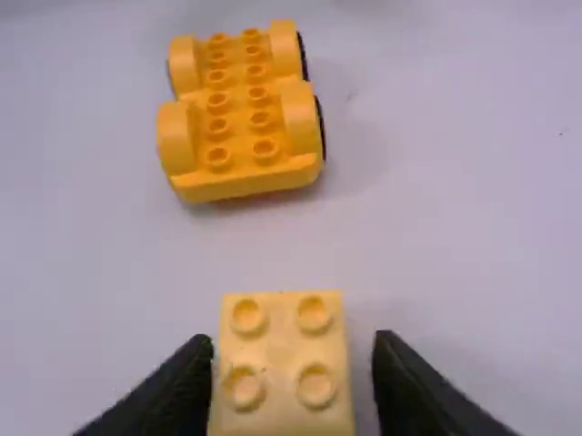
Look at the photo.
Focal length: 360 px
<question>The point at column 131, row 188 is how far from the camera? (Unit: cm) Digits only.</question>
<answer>15.1</answer>
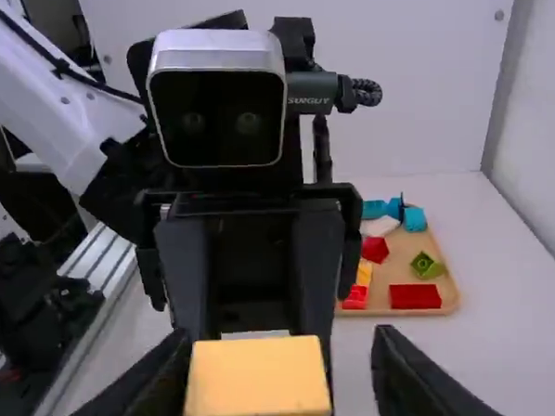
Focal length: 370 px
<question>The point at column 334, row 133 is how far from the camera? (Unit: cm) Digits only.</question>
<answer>78.3</answer>
